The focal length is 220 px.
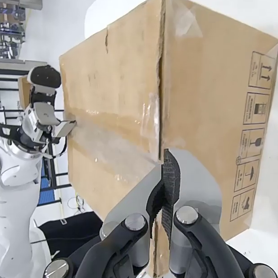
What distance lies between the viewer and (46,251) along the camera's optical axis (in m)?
0.81

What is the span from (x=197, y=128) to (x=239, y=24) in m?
0.10

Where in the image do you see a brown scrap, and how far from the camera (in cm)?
(156, 244), 18.2 cm

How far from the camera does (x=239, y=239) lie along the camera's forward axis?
11.38 inches

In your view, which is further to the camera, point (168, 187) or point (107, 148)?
point (107, 148)

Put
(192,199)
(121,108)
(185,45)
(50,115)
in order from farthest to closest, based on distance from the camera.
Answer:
1. (50,115)
2. (121,108)
3. (185,45)
4. (192,199)

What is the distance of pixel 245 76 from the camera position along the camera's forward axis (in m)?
0.20

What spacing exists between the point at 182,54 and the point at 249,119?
4.32 inches

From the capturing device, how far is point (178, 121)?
0.563 ft

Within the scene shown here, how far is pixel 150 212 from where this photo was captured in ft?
0.32

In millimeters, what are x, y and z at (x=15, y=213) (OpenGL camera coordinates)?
(-309, -186, -565)

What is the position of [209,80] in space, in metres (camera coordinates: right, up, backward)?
(0.058, 0.050, -0.181)

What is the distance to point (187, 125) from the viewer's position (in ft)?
0.58

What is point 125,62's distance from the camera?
0.674 feet

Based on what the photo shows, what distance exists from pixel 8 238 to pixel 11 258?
0.06m

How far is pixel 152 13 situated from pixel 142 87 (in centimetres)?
5.5

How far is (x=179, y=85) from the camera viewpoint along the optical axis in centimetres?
16.7
